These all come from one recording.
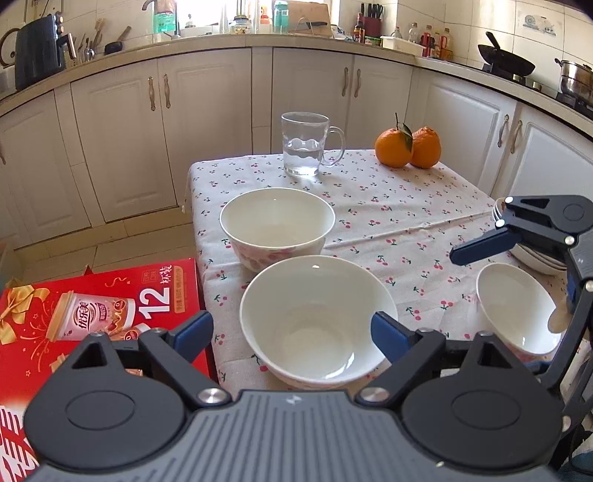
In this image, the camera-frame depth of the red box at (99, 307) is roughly 25.2 cm.
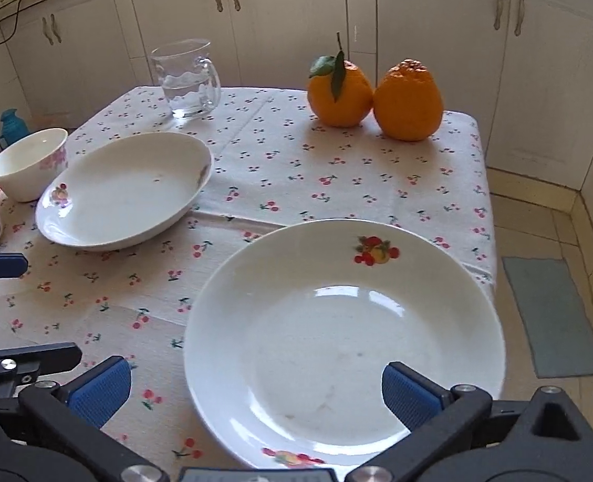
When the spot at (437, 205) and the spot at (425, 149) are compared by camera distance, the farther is the spot at (425, 149).
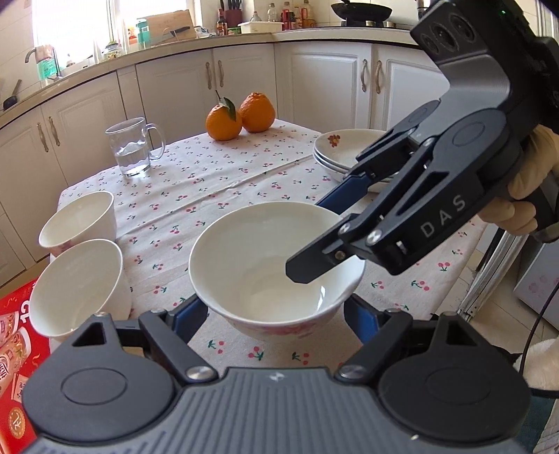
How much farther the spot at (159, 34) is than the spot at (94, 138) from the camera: 18.0 cm.
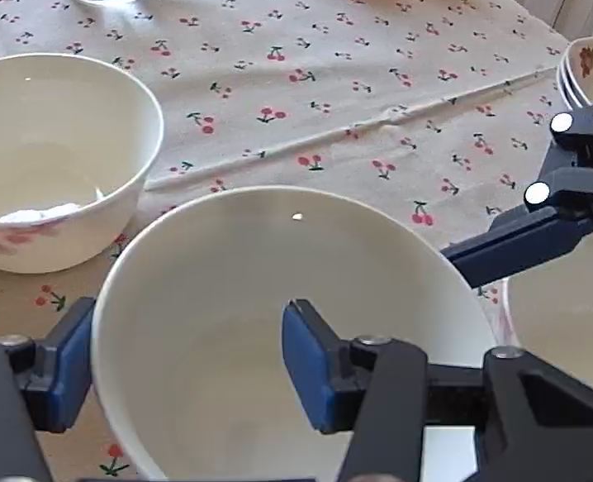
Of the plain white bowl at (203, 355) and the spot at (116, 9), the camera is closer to the plain white bowl at (203, 355).
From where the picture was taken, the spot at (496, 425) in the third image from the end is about 7.9 cm away.
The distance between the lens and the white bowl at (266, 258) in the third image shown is 20.1 cm.
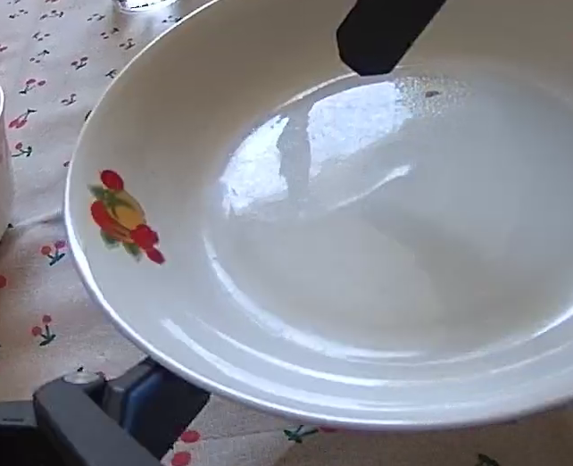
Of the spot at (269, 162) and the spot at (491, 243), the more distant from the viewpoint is the spot at (269, 162).
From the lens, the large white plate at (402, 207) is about 18.2 cm away.
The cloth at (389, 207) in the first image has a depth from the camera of 39.2 cm.
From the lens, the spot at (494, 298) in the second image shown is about 26.8 cm away.
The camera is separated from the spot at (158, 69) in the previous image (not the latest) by 35.5 cm.
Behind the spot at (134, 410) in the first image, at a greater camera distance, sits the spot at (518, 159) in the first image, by 71.5 cm.
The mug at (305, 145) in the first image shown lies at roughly 41.3 cm from the camera.
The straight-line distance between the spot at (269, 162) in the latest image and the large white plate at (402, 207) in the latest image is 4.3 cm.
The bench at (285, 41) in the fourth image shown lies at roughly 40.6 cm from the camera.
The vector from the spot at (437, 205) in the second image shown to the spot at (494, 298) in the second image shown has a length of 10.8 cm.
